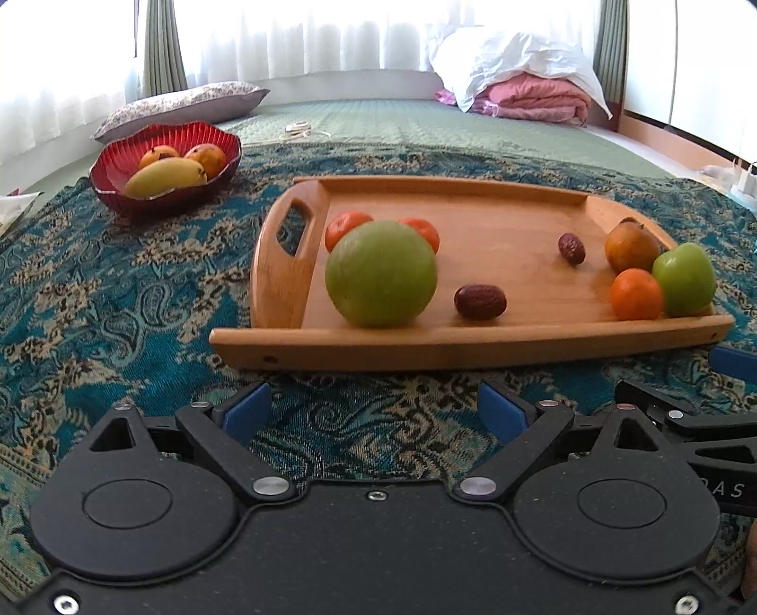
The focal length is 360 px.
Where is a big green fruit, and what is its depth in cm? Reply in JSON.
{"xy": [381, 275], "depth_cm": 16.9}
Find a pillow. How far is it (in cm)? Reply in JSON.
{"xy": [180, 107], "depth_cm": 96.9}
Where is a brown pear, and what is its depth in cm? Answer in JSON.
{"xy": [632, 247], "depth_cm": 22.7}
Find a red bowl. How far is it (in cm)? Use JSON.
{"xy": [116, 166], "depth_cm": 36.2}
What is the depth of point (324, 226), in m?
0.304
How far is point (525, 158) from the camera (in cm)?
57.7
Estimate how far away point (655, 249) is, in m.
0.219
